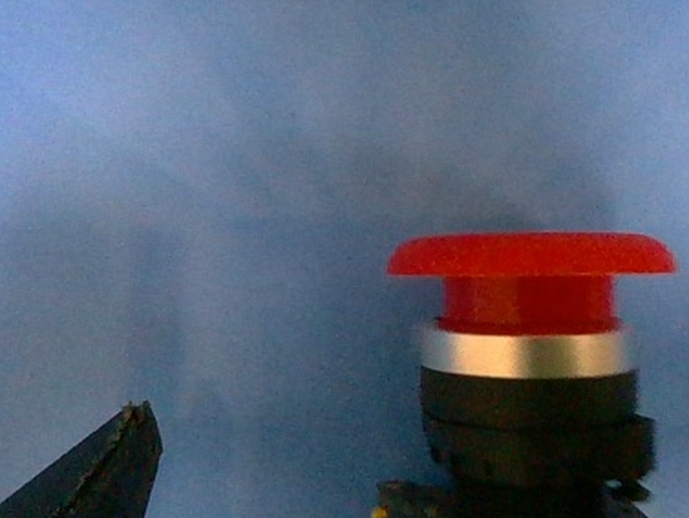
What is the direct line distance between the button @ (532, 361) and pixel (254, 264) in centimetres? Format: JSON
Answer:
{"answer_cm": 5.8}
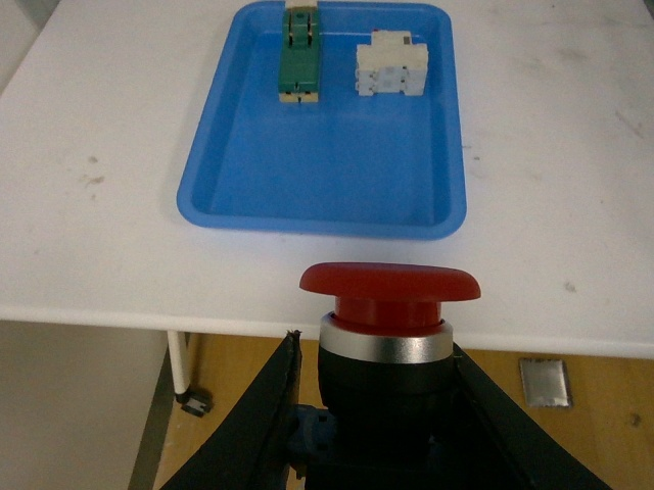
What is the direct line distance between pixel (124, 312) and the button @ (388, 306) in centimetres? Format: JSON
Answer:
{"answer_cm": 34.9}
